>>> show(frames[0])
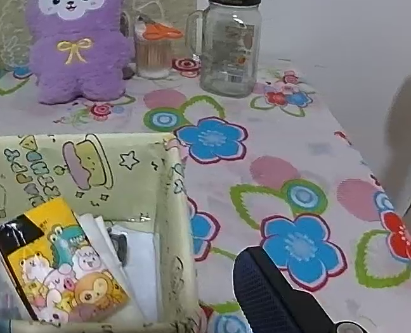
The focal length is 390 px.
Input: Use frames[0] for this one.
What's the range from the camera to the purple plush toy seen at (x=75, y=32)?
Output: The distance between the camera and the purple plush toy seen at (x=75, y=32) comes out to 45.3 cm.
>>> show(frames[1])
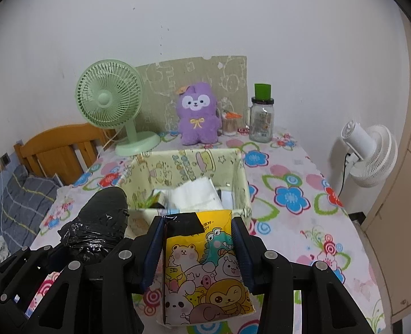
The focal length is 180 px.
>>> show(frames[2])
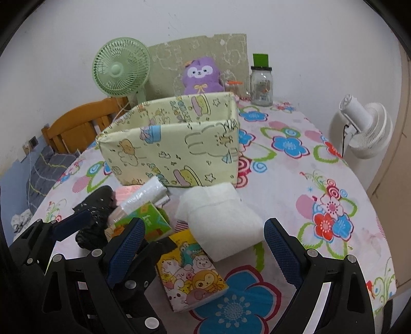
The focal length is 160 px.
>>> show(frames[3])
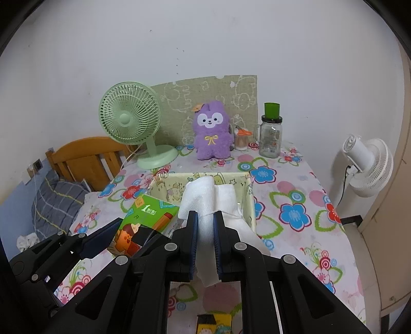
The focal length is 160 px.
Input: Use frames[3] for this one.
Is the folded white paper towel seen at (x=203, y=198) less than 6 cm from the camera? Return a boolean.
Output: False
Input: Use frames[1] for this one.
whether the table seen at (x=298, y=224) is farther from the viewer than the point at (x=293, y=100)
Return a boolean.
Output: False
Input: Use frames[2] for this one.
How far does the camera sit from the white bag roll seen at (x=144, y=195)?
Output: From the look of it, the white bag roll seen at (x=144, y=195) is 19.0 cm from the camera.
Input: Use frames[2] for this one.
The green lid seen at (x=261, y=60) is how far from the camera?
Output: Seen from the camera, the green lid seen at (x=261, y=60) lies at a depth of 37.7 cm.
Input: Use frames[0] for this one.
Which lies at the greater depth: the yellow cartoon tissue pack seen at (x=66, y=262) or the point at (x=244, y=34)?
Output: Between the point at (x=244, y=34) and the yellow cartoon tissue pack seen at (x=66, y=262), the one that lies farther from the camera is the point at (x=244, y=34).
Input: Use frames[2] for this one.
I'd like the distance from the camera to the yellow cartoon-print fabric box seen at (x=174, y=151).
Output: The range from the camera to the yellow cartoon-print fabric box seen at (x=174, y=151) is 18.1 cm.
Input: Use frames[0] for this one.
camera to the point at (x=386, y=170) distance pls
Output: From where the picture was taken, the point at (x=386, y=170) is about 88.7 cm away.
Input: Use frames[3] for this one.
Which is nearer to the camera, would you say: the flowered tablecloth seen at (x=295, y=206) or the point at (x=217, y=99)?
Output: The flowered tablecloth seen at (x=295, y=206) and the point at (x=217, y=99) differ in depth, and the closer of them is the flowered tablecloth seen at (x=295, y=206).
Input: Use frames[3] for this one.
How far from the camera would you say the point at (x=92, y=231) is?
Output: The point at (x=92, y=231) has a depth from the camera of 33.2 cm.
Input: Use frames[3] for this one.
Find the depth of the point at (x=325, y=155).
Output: The point at (x=325, y=155) sits 61.1 cm from the camera.
